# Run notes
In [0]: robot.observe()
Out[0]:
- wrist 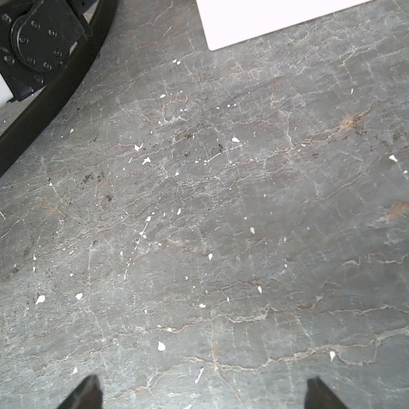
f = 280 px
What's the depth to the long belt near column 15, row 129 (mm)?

379 millimetres.

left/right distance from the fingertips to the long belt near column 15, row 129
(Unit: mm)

262 millimetres to the left.

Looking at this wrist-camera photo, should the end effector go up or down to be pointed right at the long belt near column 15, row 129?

Up.

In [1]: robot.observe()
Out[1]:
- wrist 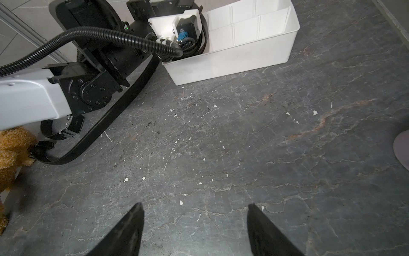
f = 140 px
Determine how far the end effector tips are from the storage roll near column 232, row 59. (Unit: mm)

335 millimetres.

